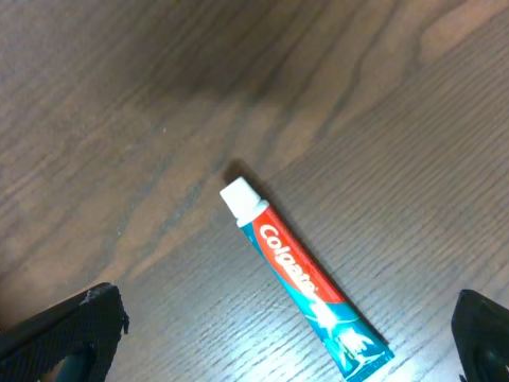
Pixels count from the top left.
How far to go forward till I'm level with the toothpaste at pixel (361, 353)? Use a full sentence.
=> The remaining forward travel before the fingers are even with the toothpaste at pixel (361, 353) is 76 millimetres.
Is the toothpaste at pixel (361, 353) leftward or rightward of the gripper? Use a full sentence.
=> To reach the toothpaste at pixel (361, 353), the hand has to go right.
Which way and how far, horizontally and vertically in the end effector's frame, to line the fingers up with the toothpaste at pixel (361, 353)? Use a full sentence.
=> The sideways and vertical offset from the gripper's axis to the toothpaste at pixel (361, 353) is 47 millimetres right and 105 millimetres down.
